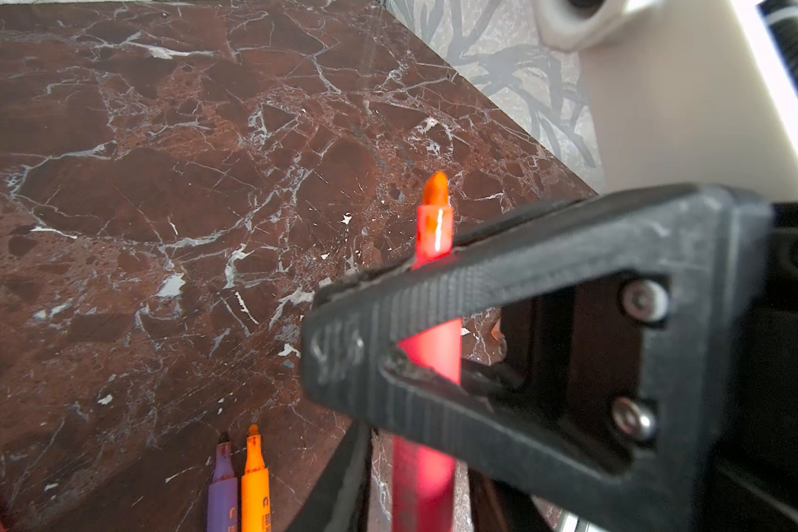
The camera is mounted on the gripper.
### Would the centre of the photo get closer to the purple pen at (223, 492) if the purple pen at (223, 492) were nudged slightly leftward?
no

### Which side of centre would the purple pen at (223, 492) appear on in a copy of this photo wrongly mirrored left-to-right once, left or right?
right

